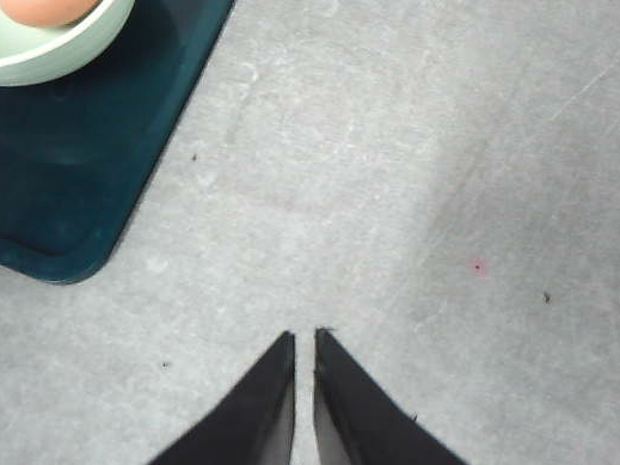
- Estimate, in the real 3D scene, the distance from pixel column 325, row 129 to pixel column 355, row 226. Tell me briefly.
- Looks like 5.6 centimeters.
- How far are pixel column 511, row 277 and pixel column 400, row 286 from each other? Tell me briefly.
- It's about 5.7 centimeters.
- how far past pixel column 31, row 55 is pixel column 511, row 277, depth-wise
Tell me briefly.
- I'd say 6.4 centimeters.
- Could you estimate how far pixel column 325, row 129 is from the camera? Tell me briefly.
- I'd estimate 29.2 centimeters.
